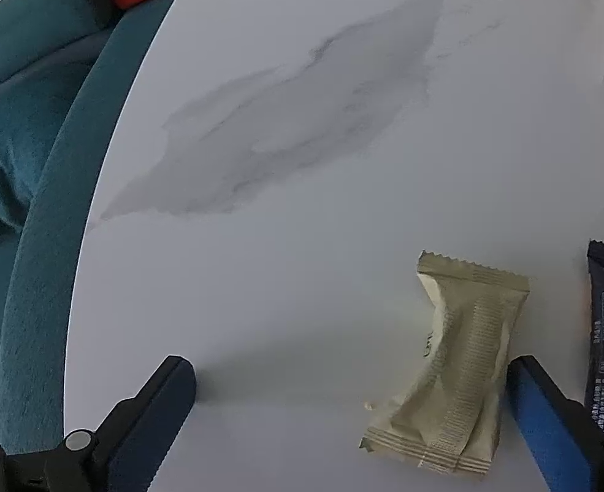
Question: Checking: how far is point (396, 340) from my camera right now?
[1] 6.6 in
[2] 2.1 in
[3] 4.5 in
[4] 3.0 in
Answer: [3]

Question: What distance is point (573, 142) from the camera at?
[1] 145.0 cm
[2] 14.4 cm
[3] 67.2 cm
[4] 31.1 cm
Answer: [2]

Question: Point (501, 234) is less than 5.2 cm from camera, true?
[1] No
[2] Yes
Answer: [1]

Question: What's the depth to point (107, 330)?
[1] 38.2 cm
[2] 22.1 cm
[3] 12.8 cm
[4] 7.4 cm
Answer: [3]

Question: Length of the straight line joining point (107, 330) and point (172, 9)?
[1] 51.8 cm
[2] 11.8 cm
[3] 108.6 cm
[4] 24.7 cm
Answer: [4]

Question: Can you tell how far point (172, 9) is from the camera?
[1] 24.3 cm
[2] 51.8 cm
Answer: [1]

